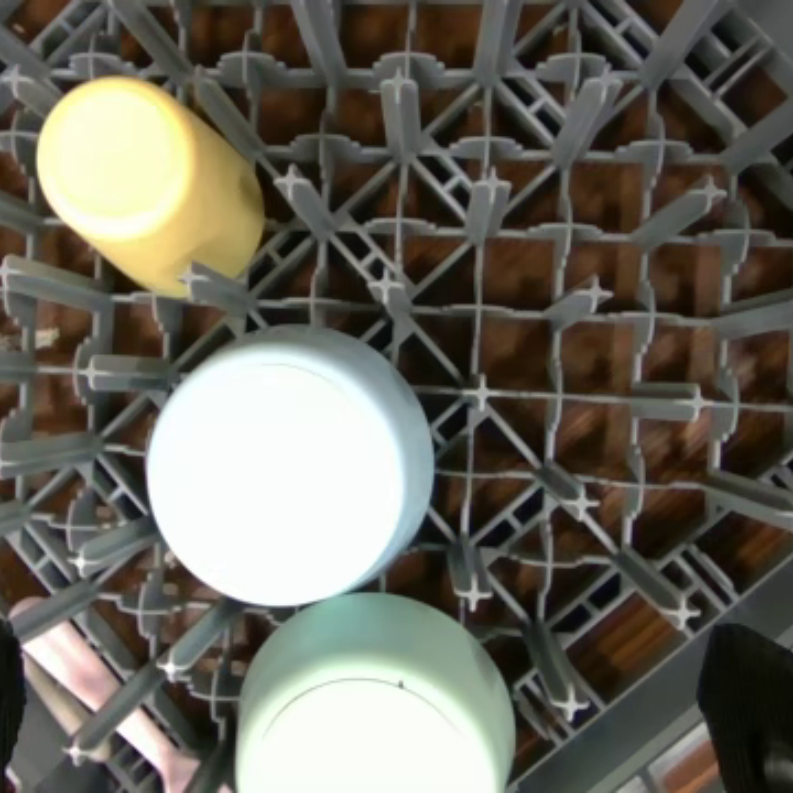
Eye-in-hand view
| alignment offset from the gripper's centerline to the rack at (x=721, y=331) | right 16.2cm, down 3.7cm |
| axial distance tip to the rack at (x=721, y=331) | 23.5cm |
